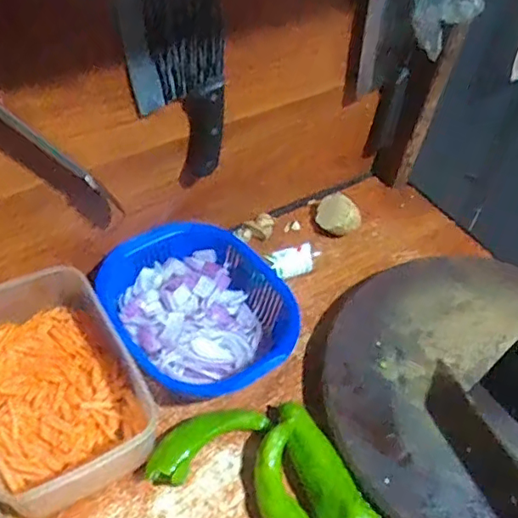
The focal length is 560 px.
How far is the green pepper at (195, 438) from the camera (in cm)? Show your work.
Edges: (145, 479), (252, 410)
Physical size ≈ 12.6 cm
Size in the image = √((252 − 145)² + (479 − 410)²) = 127 px
Depth = focal length × physical size / size in the image = 560 × 12.6 / 127 = 55.6 cm
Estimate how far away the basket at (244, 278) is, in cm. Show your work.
Edges: (152, 228), (249, 386)
Physical size ≈ 20.6 cm
Size in the image = √((249 − 152)² + (386 − 228)²) = 185 px
Depth = focal length × physical size / size in the image = 560 × 20.6 / 185 = 62.4 cm
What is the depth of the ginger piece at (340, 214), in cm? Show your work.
Edges: (314, 217), (361, 218)
Physical size ≈ 6.5 cm
Size in the image = √((361 − 314)² + (218 − 217)²) = 47 px
Depth = focal length × physical size / size in the image = 560 × 6.5 / 47 = 77.4 cm
